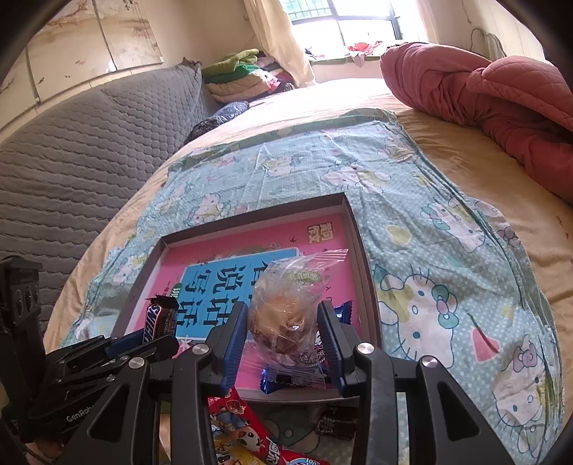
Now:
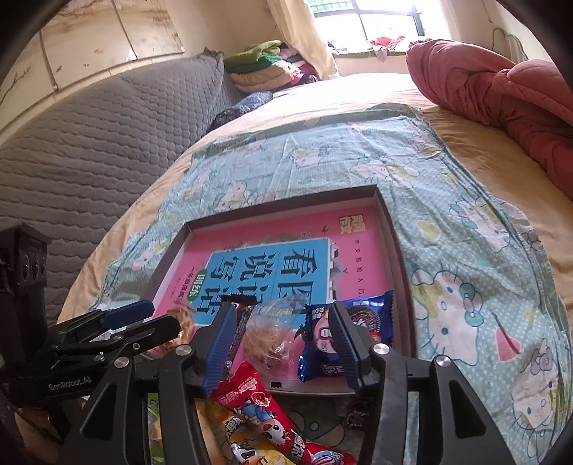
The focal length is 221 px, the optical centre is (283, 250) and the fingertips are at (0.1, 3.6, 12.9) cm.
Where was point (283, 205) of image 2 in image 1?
[254, 217]
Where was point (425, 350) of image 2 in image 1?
[396, 355]
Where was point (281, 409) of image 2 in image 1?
[256, 416]
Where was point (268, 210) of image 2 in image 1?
[240, 222]
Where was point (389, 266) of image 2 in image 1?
[357, 274]
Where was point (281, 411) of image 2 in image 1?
[256, 418]
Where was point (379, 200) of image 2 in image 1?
[347, 207]
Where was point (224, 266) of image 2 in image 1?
[198, 279]
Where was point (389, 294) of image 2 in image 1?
[349, 304]
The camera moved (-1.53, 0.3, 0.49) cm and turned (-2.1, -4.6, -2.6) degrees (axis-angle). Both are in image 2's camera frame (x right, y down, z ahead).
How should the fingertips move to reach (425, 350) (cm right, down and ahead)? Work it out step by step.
Match in image 1: (396, 355)
Lens distortion: too large to triangulate
Estimated depth ≈ 13.5 cm
Right of the camera ≈ 11.2 cm
Down from the camera ≈ 7.9 cm
From the fingertips = (right, down, depth) − fingertips = (11.2, 7.9, 13.5) − (0.1, 3.6, 12.9) = (11.1, 4.3, 0.6) cm
Is that point where the fingertips would close? no
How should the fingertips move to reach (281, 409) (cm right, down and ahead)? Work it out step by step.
Match in image 1: (256, 416)
Lens distortion: too large to triangulate
Estimated depth ≈ 14.4 cm
Right of the camera ≈ -0.2 cm
Down from the camera ≈ 12.8 cm
From the fingertips = (right, down, depth) − fingertips = (-0.2, 12.8, 14.4) − (0.1, 3.6, 12.9) = (-0.3, 9.2, 1.5) cm
Is that point where the fingertips would close? no
